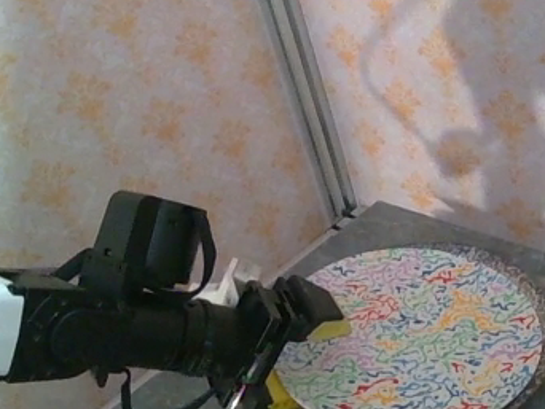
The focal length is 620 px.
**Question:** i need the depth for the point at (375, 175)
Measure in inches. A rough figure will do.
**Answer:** About 32 inches

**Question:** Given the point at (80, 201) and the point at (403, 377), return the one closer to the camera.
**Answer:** The point at (403, 377)

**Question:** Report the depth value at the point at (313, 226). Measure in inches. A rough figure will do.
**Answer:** About 35 inches

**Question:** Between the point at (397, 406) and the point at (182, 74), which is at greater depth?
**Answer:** The point at (182, 74)

